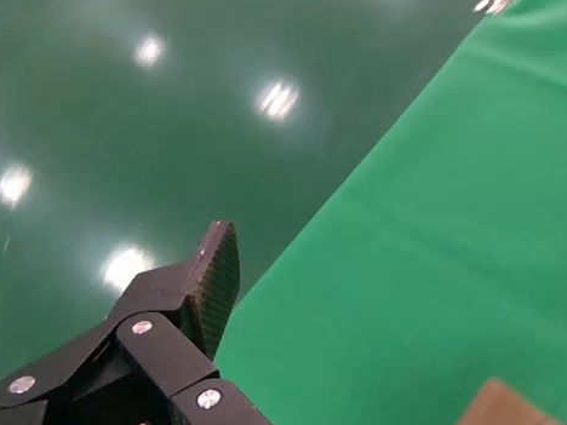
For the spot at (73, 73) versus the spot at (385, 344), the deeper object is the spot at (73, 73).
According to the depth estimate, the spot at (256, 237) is 60.6 centimeters from the camera.
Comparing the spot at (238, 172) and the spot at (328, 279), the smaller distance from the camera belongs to the spot at (328, 279).
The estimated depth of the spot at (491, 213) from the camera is 50.8 centimeters.
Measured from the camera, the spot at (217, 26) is 78.7 centimeters away.
